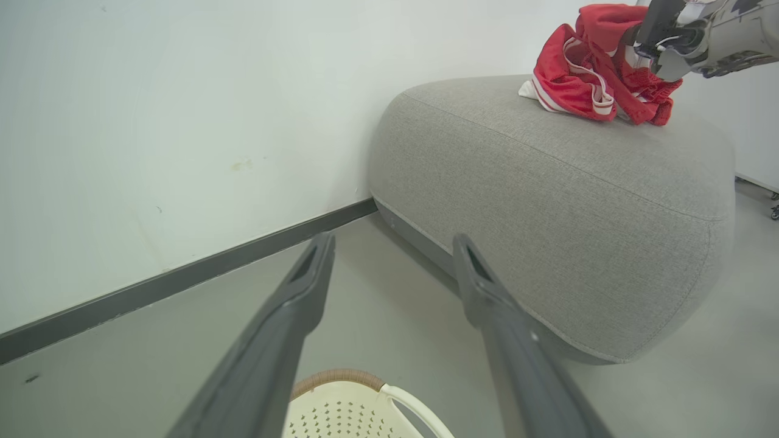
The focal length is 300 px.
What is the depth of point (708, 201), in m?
0.33
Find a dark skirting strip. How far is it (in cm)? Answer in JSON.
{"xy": [182, 277], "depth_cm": 51.9}
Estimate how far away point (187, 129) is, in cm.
40.9
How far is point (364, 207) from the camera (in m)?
0.76
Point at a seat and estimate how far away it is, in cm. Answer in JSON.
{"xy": [548, 182], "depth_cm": 38.2}
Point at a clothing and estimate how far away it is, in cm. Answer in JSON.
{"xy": [578, 79], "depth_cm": 42.1}
